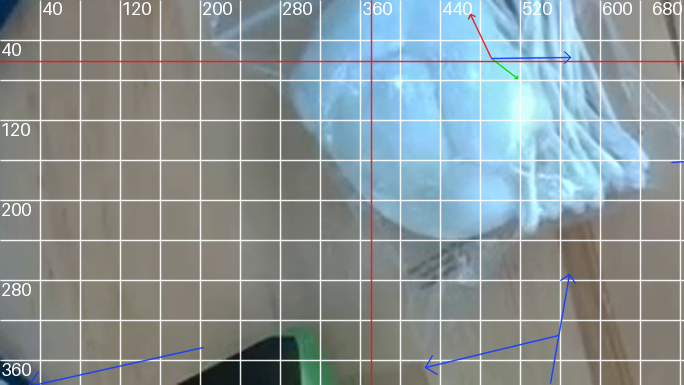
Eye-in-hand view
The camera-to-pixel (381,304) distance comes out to 20.2 cm.
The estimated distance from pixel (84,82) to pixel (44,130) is 1.7 cm.
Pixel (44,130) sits 22.4 cm from the camera.
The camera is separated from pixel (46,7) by 22.8 cm.
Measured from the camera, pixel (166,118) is 21.8 cm away.
